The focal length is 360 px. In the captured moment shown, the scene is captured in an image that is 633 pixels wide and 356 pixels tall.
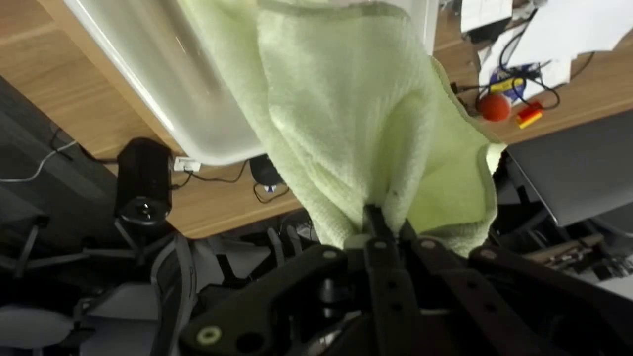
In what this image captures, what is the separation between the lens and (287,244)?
2.919m

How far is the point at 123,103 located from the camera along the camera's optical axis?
2.415ft

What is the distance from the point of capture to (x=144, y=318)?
2155 millimetres

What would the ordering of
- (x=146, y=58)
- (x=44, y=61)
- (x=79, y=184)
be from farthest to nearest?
(x=79, y=184)
(x=44, y=61)
(x=146, y=58)

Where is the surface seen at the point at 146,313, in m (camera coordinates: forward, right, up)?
(2.133, -1.007, -0.786)

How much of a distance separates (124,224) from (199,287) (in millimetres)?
896

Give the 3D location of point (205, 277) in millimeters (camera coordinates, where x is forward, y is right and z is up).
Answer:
(1657, -512, -446)

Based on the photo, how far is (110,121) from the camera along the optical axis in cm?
76.3

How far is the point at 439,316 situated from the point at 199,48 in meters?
0.384

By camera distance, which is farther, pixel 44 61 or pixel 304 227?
pixel 304 227

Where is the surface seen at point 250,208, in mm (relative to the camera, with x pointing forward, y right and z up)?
(1158, -214, -92)

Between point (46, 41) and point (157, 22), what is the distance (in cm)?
41.3

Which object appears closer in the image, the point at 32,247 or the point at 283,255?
the point at 32,247

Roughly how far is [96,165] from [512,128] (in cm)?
187.6

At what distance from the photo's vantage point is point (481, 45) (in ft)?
2.735

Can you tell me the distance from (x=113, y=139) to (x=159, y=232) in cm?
172.8

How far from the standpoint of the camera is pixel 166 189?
2.663 feet

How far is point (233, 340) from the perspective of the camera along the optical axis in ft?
0.273

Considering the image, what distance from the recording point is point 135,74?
30.0 centimetres

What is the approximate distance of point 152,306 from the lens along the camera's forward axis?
82.67 inches

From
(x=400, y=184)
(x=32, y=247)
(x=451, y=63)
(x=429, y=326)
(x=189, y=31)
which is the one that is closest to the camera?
(x=429, y=326)

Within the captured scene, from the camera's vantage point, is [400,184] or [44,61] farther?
[44,61]

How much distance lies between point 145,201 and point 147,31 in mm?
532
